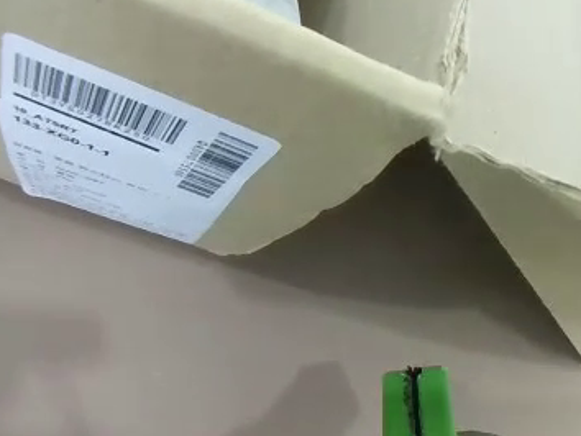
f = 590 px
Q1. Judging by depth only, is the barcode label at (x=122, y=145) nearer to the viewer than pixel (x=276, y=71)? Yes or no?
A1. no

Q2. Report the depth value at pixel (x=194, y=394). Use a full sentence.
A2. From the lens, pixel (x=194, y=394) is about 17.4 cm away.

Q3. Is it the case that pixel (x=12, y=327) is closer to the camera than pixel (x=309, y=386)? Yes or no?
A3. yes

Q4. What's the z-distance of pixel (x=274, y=54) from the camera? Use a full sentence.
A4. The camera is separated from pixel (x=274, y=54) by 7.6 cm.

